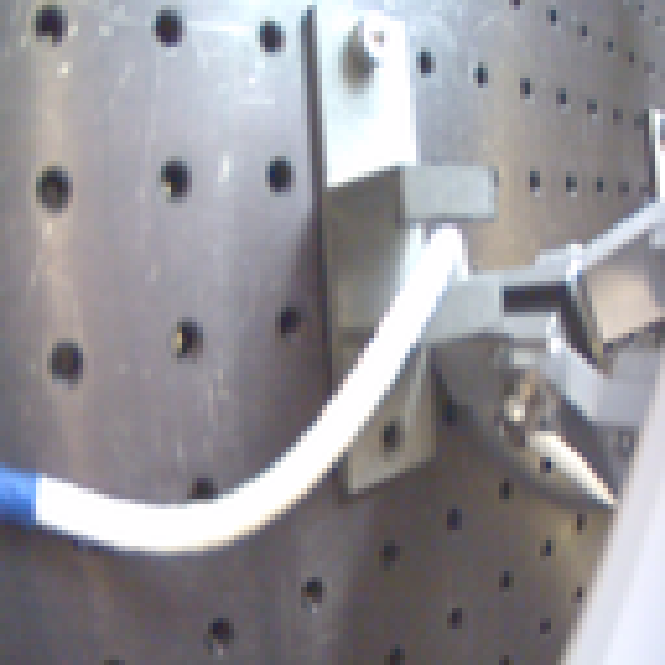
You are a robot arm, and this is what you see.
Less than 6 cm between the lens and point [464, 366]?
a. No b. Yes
a
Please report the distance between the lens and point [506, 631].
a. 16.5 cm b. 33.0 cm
a
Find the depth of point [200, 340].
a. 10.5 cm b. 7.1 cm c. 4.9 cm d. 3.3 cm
a
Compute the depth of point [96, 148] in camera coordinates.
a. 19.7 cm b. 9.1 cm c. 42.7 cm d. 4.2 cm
b
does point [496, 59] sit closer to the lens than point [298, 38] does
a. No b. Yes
a
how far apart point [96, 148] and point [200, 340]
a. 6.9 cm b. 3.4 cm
b
